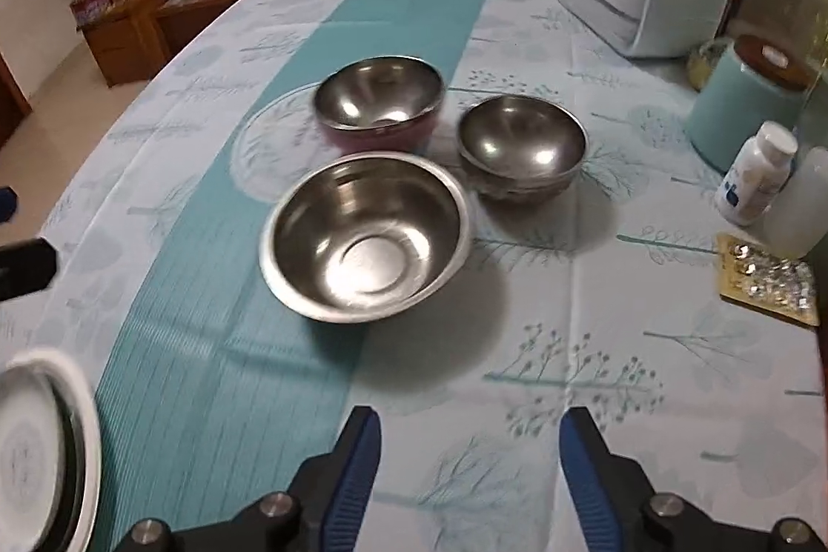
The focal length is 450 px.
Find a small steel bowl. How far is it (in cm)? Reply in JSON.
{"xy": [371, 232], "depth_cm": 35.9}
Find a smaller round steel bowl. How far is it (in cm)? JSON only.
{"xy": [523, 148], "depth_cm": 37.8}
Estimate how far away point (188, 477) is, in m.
0.26
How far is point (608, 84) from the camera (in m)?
0.49
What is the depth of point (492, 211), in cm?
38.1
